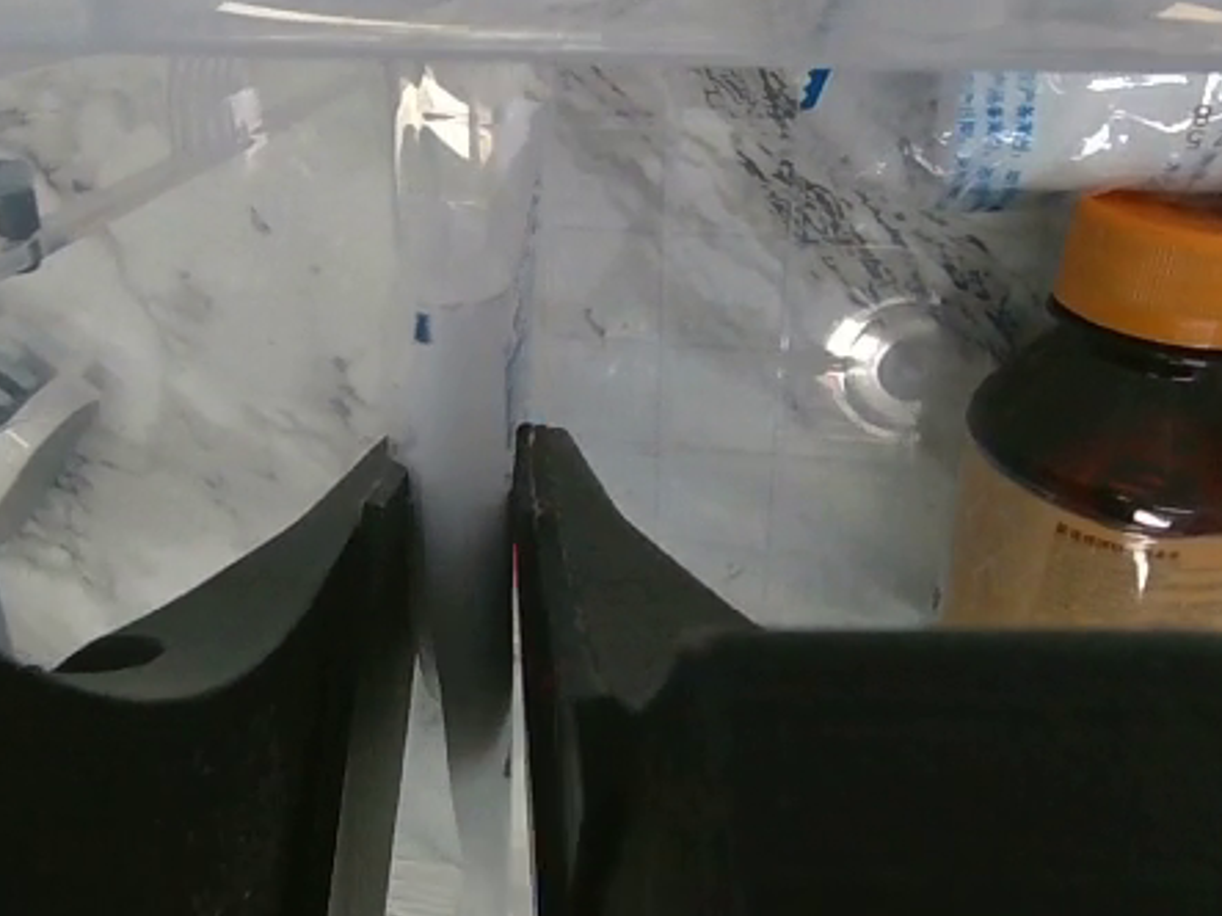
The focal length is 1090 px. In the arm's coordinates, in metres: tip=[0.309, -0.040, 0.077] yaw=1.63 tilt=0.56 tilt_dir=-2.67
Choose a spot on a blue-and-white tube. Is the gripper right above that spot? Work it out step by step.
Blue-and-white tube: at (1176, 136)
Spot straight below the gripper: (560, 298)
Offset right in the image ≈ 0.089 m
Offset up in the image ≈ 0.042 m
Image right, in the arm's axes = (cos(yaw), sin(yaw)) = (cos(1.63), sin(1.63)) = (-0.059, 0.998)
Image up, in the arm's axes = (-sin(yaw), cos(yaw)) = (-0.998, -0.059)
Move = offset right × image right + offset up × image up = 0.089 × (-0.059, 0.998) + 0.042 × (-0.998, -0.059) = (-0.047, 0.086) m
Target = tip + move = (0.309, -0.040) + (-0.047, 0.086) = (0.262, 0.046) m
Distance to move = √((-0.047)² + 0.086²) = 0.098 m
Lined up (within 0.02 m)? 0.098 ≥ 0.02, so no
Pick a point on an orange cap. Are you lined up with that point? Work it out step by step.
Orange cap: at (1179, 274)
Spot straight below the gripper: (560, 298)
Offset right in the image ≈ 0.092 m
Offset up in the image ≈ 0.025 m
Image right, in the arm's axes = (cos(yaw), sin(yaw)) = (cos(1.63), sin(1.63)) = (-0.059, 0.998)
Image up, in the arm's axes = (-sin(yaw), cos(yaw)) = (-0.998, -0.059)
Move = offset right × image right + offset up × image up = 0.092 × (-0.059, 0.998) + 0.025 × (-0.998, -0.059) = (-0.030, 0.090) m
Target = tip + move = (0.309, -0.040) + (-0.030, 0.090) = (0.279, 0.050) m
Distance to move = √((-0.030)² + 0.090²) = 0.095 m
Lined up (within 0.02 m)? 0.095 ≥ 0.02, so no
